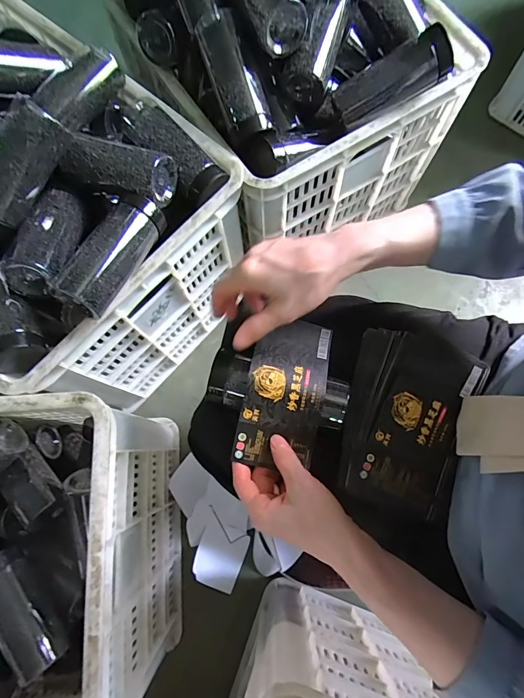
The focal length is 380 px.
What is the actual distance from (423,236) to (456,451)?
225mm

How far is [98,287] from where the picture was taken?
1.409 ft

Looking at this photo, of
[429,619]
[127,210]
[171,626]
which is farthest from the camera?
[171,626]

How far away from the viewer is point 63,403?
449 millimetres

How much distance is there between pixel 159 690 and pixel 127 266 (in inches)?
28.84

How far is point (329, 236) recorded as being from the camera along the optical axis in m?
0.359

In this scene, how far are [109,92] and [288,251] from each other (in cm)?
38.9

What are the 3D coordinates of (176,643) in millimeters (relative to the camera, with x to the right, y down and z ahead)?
(-151, 522, 680)

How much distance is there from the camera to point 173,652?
684mm

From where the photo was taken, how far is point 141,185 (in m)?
0.472

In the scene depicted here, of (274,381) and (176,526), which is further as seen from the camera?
(176,526)

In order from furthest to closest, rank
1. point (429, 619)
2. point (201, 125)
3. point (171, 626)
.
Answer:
point (171, 626) → point (201, 125) → point (429, 619)

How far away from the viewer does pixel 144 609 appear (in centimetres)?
55.6

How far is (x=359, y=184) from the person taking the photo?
680 mm

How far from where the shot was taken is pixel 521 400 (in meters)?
0.333

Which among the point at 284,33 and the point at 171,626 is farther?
the point at 171,626

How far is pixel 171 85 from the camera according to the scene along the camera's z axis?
57.8cm

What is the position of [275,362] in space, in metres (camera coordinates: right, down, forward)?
(0.015, 0.015, 0.427)

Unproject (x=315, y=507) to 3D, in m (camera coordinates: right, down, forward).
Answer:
(0.049, 0.145, 0.350)

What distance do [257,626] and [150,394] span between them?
0.466 m

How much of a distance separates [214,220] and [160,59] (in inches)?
10.16

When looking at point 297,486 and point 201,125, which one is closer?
point 297,486

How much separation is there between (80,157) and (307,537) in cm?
50.9
